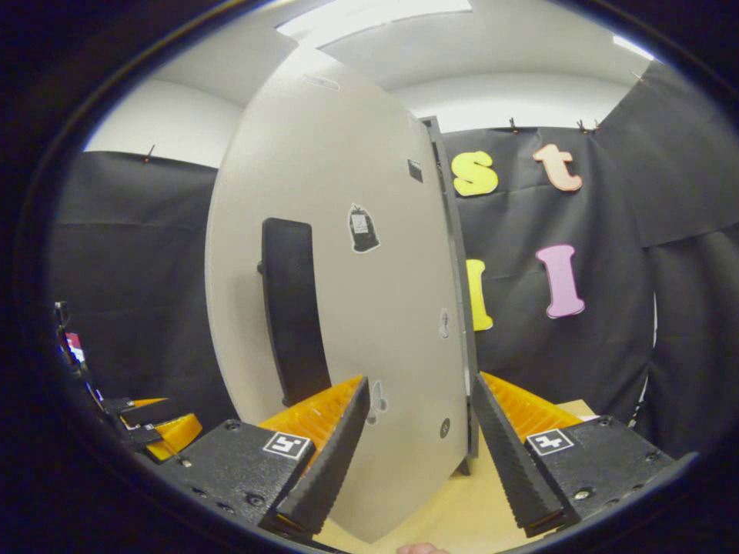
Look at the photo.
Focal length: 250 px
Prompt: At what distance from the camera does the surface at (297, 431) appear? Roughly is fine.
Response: It's roughly 86 mm from the lens.

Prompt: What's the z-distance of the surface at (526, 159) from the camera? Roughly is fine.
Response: That's 761 mm.

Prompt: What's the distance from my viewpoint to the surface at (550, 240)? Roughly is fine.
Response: Approximately 712 mm.

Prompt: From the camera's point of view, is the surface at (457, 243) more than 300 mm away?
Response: yes

